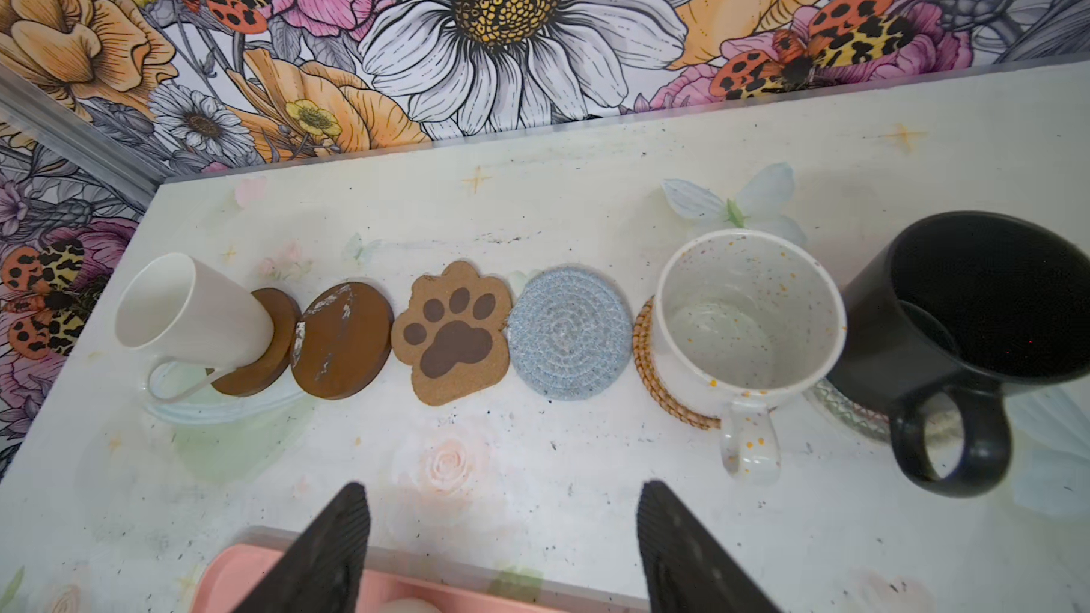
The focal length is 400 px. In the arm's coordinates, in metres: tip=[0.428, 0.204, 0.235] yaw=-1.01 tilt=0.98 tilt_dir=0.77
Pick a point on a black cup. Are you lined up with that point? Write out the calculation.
Black cup: at (968, 303)
Going straight down, the gripper lands at: (589, 500)
Error right in the picture ≈ 0.226 m
Error up in the picture ≈ 0.092 m
Picture right, in the arm's axes = (cos(yaw), sin(yaw)) = (cos(-1.01), sin(-1.01)) = (0.532, -0.847)
Picture up, in the arm's axes = (-sin(yaw), cos(yaw)) = (0.847, 0.532)
Move = error right * picture right + error up * picture up = 0.226 * (0.532, -0.847) + 0.092 * (0.847, 0.532) = (0.198, -0.142) m
Target = tip + move = (0.428, 0.204) + (0.198, -0.142) = (0.626, 0.062) m
Distance to move = sqrt(0.198^2 + (-0.142)^2) = 0.244 m
Lined up (within 0.02 m)? 0.244 >= 0.02, so no
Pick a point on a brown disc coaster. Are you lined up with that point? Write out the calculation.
Brown disc coaster: at (343, 329)
Going straight down, the gripper lands at: (589, 500)
Error right in the picture ≈ -0.222 m
Error up in the picture ≈ 0.141 m
Picture right, in the arm's axes = (cos(yaw), sin(yaw)) = (cos(-1.01), sin(-1.01)) = (0.532, -0.847)
Picture up, in the arm's axes = (-sin(yaw), cos(yaw)) = (0.847, 0.532)
Move = error right * picture right + error up * picture up = -0.222 * (0.532, -0.847) + 0.141 * (0.847, 0.532) = (0.001, 0.263) m
Target = tip + move = (0.428, 0.204) + (0.001, 0.263) = (0.429, 0.467) m
Distance to move = sqrt(0.001^2 + 0.263^2) = 0.263 m
Lined up (within 0.02 m)? 0.263 >= 0.02, so no
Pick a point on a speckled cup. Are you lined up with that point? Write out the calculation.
Speckled cup: at (748, 303)
Going straight down, the gripper lands at: (589, 500)
Error right in the picture ≈ 0.125 m
Error up in the picture ≈ 0.115 m
Picture right, in the arm's axes = (cos(yaw), sin(yaw)) = (cos(-1.01), sin(-1.01)) = (0.532, -0.847)
Picture up, in the arm's axes = (-sin(yaw), cos(yaw)) = (0.847, 0.532)
Move = error right * picture right + error up * picture up = 0.125 * (0.532, -0.847) + 0.115 * (0.847, 0.532) = (0.164, -0.045) m
Target = tip + move = (0.428, 0.204) + (0.164, -0.045) = (0.592, 0.159) m
Distance to move = sqrt(0.164^2 + (-0.045)^2) = 0.170 m
Lined up (within 0.02 m)? 0.170 >= 0.02, so no
